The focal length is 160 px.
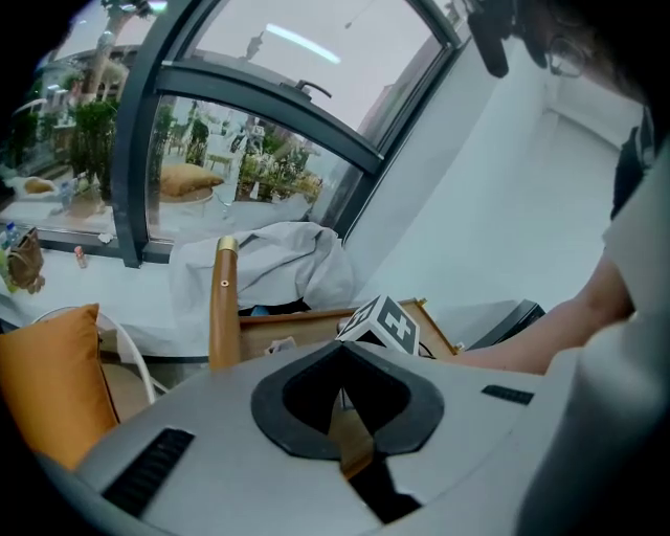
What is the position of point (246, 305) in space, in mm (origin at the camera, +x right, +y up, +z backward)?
(-308, -135, -488)

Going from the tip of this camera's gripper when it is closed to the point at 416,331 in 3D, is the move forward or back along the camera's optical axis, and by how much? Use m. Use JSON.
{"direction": "forward", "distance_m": 0.044}

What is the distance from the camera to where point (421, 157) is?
488mm

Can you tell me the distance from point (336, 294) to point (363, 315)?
41.4 centimetres

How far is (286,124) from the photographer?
393 millimetres

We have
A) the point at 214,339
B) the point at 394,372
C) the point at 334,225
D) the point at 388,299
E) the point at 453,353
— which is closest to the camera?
the point at 394,372

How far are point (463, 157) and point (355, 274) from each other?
2.102 ft

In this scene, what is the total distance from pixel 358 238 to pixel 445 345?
1.886ft

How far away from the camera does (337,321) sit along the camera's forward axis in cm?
35.8

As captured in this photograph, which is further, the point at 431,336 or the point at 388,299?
the point at 431,336

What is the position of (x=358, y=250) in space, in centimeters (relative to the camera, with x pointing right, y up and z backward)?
(10.0, 6.9, -71.9)

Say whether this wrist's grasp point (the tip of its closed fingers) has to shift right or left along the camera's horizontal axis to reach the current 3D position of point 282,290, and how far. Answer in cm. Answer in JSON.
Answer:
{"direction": "left", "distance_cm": 18.7}

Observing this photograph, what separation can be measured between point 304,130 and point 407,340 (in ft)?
2.024

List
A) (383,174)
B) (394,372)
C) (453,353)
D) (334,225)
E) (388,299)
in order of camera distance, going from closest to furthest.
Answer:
(394,372) → (388,299) → (453,353) → (383,174) → (334,225)

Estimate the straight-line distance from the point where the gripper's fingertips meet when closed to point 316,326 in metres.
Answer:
0.230

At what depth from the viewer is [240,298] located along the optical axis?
0.492 meters

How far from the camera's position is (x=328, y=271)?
1.767 ft

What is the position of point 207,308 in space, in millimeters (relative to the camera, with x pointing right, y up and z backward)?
(-380, -126, -382)

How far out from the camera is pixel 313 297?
20.81 inches

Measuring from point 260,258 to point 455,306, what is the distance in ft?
4.865

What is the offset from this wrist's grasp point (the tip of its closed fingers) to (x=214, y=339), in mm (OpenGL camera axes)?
(-121, -15, -6)

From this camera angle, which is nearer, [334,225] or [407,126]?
[407,126]

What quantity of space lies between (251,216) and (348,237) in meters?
0.485

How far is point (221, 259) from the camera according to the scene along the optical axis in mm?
158

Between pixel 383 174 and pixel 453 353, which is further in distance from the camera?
pixel 383 174

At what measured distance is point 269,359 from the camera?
77mm

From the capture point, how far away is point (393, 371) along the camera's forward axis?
2.53 inches
